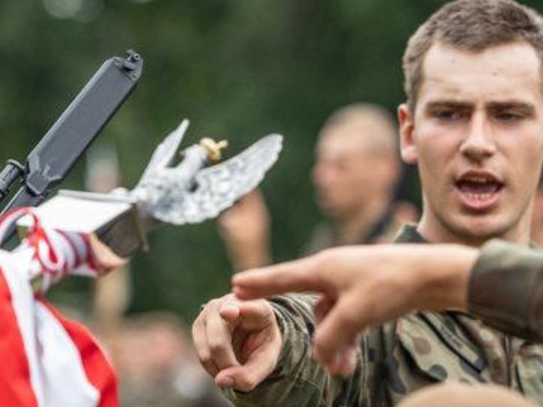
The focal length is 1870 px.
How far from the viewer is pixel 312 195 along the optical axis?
31387 mm

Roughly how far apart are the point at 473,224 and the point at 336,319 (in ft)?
5.28

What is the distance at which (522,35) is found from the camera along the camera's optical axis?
4.83 m

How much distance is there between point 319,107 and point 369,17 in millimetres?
2027

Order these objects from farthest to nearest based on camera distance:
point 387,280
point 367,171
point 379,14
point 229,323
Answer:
point 379,14 > point 367,171 > point 229,323 > point 387,280

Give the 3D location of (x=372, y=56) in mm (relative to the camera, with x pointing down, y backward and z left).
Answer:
(-2447, -31141, -1670)

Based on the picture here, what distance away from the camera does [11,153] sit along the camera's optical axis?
109 feet

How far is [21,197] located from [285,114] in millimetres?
27555

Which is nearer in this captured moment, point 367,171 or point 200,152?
point 200,152

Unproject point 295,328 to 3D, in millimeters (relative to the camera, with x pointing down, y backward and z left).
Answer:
(276, -4138, -53)

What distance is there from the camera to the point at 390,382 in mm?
4378

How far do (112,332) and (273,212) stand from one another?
14329 millimetres

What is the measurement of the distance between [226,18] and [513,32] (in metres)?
30.5

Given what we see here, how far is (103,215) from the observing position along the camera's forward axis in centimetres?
328

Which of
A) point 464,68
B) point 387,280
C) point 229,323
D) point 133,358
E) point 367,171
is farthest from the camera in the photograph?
point 133,358

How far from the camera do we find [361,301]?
10.2ft

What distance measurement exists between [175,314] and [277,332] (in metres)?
29.8

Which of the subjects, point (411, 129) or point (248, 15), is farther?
point (248, 15)

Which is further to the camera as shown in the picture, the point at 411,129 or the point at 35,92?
the point at 35,92

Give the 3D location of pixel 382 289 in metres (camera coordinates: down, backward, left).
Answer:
(0.14, -3.09, -0.18)

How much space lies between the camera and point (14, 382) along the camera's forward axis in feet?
10.7

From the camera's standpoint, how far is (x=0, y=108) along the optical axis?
32.6m

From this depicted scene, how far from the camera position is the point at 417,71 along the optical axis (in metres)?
4.87
